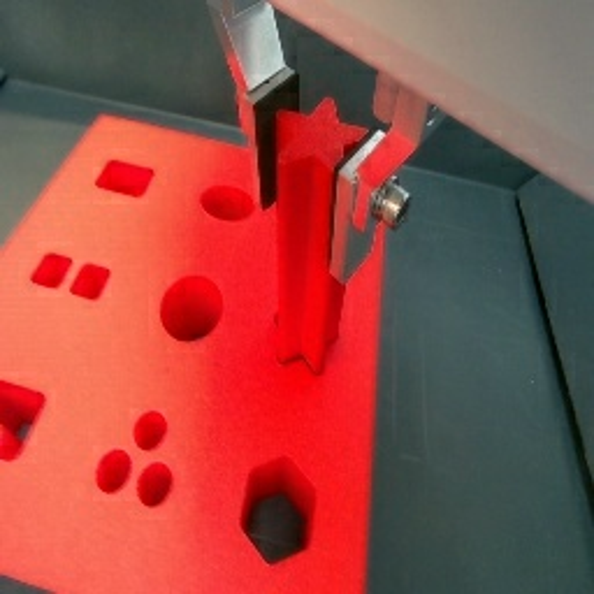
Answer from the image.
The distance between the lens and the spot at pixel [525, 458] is 23.3 cm.
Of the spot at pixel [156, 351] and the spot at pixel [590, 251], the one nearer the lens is the spot at pixel [156, 351].
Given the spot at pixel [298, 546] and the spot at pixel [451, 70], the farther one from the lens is the spot at pixel [298, 546].
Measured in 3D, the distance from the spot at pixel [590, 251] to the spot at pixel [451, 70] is 28.2 cm.
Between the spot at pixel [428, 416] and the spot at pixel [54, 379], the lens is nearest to the spot at pixel [54, 379].
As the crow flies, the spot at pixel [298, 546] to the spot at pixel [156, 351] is 11.0 cm.
